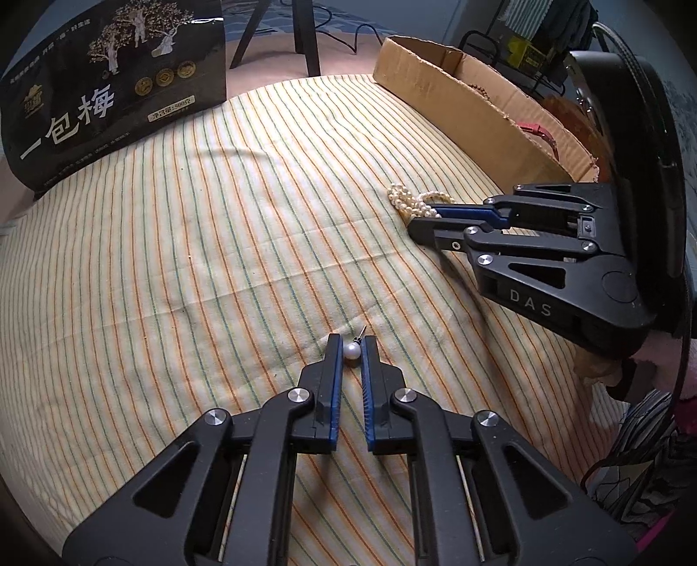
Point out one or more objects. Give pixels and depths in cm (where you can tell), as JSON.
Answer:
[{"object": "box wall", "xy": [462, 105], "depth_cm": 18.6}, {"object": "necklace", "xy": [407, 201]}, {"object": "small pearl earring", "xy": [352, 349], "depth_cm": 12.0}]

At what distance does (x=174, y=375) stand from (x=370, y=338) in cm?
9.6

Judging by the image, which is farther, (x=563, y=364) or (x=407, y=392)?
(x=563, y=364)

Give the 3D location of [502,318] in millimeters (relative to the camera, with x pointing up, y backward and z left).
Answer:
(-28, -149, -96)

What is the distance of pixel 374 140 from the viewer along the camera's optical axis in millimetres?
199

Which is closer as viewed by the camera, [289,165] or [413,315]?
[413,315]

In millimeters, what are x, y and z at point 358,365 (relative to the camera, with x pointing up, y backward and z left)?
(-43, -122, -4)

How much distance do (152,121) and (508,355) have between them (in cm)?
32.8

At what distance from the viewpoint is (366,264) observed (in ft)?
0.479

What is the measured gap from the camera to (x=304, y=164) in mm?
171

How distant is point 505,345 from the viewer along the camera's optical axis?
14.1cm

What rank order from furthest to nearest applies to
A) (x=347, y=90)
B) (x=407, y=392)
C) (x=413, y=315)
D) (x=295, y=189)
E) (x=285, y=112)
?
(x=347, y=90)
(x=285, y=112)
(x=295, y=189)
(x=413, y=315)
(x=407, y=392)

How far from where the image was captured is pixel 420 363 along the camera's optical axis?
12.7 cm

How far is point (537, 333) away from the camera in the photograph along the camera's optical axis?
5.86 inches

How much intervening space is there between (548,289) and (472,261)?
0.134ft

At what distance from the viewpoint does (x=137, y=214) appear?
0.428ft

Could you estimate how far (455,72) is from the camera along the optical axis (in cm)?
30.1

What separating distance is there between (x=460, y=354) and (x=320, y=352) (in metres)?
0.075
